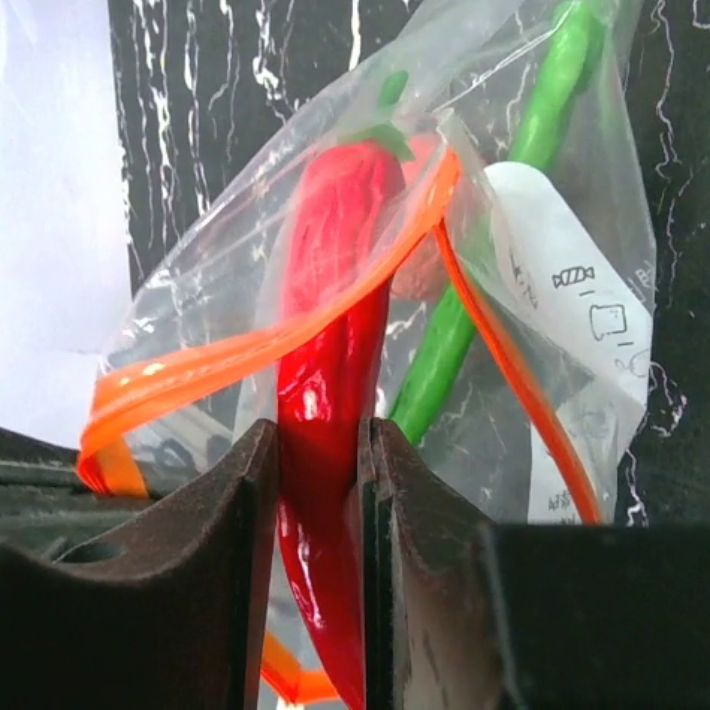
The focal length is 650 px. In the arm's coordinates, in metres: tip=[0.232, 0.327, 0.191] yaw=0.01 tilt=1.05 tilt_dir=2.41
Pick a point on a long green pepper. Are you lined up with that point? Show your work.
Long green pepper: at (577, 33)
Where the gripper would land if lowered straight down: (675, 332)
Offset right in the image ~ -0.039 m
Offset up in the image ~ 0.111 m
Image right, in the arm's axes = (cos(yaw), sin(yaw)) = (cos(0.01), sin(0.01)) = (1.000, 0.010)
Image up, in the arm's axes = (-sin(yaw), cos(yaw)) = (-0.010, 1.000)
Move = offset right * image right + offset up * image up = -0.039 * (1.000, 0.010) + 0.111 * (-0.010, 1.000) = (-0.040, 0.111) m
New position = tip + move = (0.232, 0.327) + (-0.040, 0.111) = (0.192, 0.438) m
Distance to move = sqrt((-0.040)**2 + 0.111**2) = 0.118 m
Lined up (within 0.02 m)? 0.118 >= 0.02, so no
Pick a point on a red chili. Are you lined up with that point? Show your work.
Red chili: at (326, 372)
Where the gripper would land if lowered straight down: (675, 332)
Offset right in the image ~ 0.008 m, after correcting for the viewing angle (in raw pixels, the point is left of the landing spot)
Offset up in the image ~ 0.017 m, after correcting for the viewing angle (in raw pixels, the point is below the landing spot)
Image right, in the arm's axes = (cos(yaw), sin(yaw)) = (cos(0.01), sin(0.01)) = (1.000, 0.010)
Image up, in the arm's axes = (-sin(yaw), cos(yaw)) = (-0.010, 1.000)
Move = offset right * image right + offset up * image up = 0.008 * (1.000, 0.010) + 0.017 * (-0.010, 1.000) = (0.008, 0.017) m
New position = tip + move = (0.232, 0.327) + (0.008, 0.017) = (0.240, 0.344) m
Distance to move = sqrt(0.008**2 + 0.017**2) = 0.019 m
Lined up (within 0.02 m)? 0.019 < 0.02, so yes
